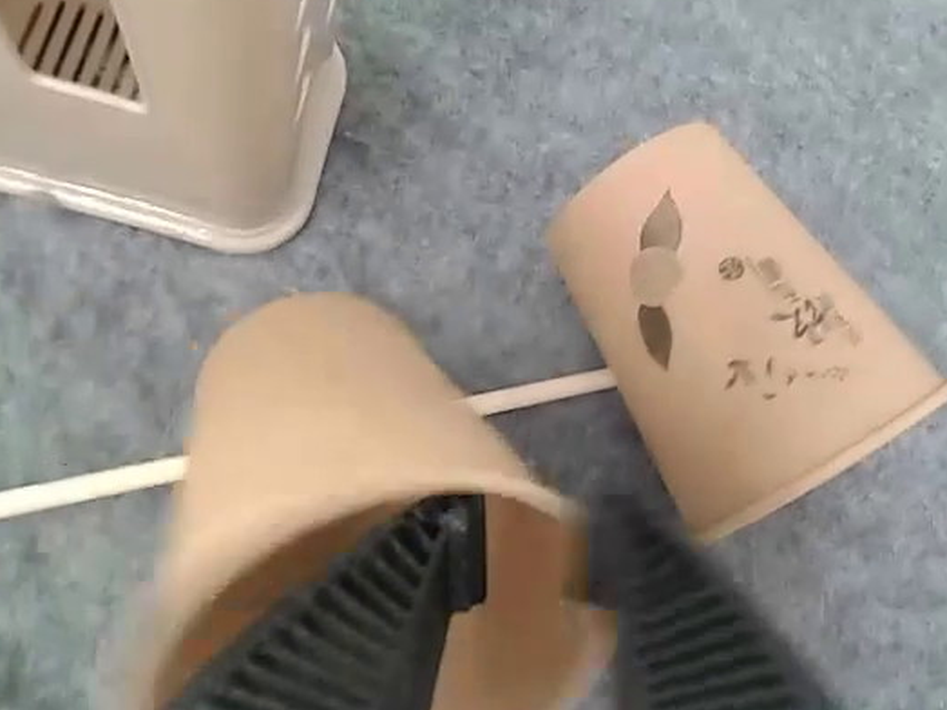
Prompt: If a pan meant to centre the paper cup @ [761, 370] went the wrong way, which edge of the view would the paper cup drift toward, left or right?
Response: Right.

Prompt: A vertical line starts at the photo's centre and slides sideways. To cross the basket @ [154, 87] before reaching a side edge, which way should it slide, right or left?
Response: Left.

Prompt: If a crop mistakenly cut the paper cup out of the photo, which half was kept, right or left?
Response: Left.

